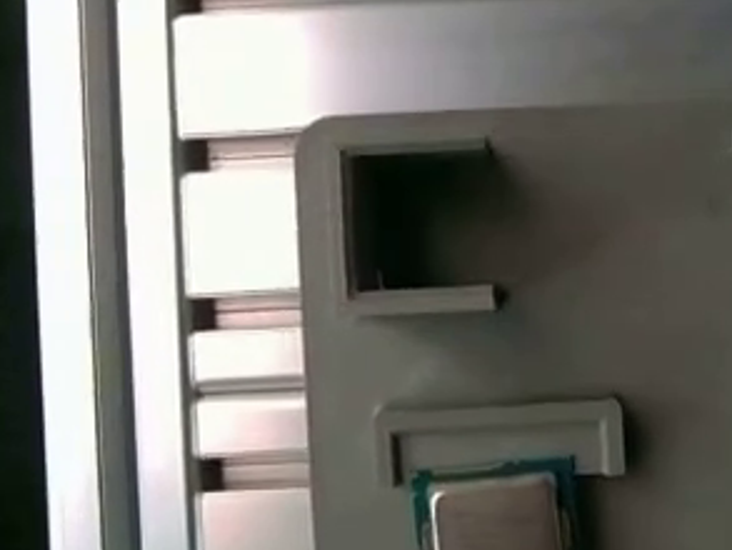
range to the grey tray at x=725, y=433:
23.3 cm
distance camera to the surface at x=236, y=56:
25.5 cm
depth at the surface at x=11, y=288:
117.3 cm
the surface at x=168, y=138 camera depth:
25.7 cm
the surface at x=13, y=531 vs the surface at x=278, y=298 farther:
the surface at x=13, y=531
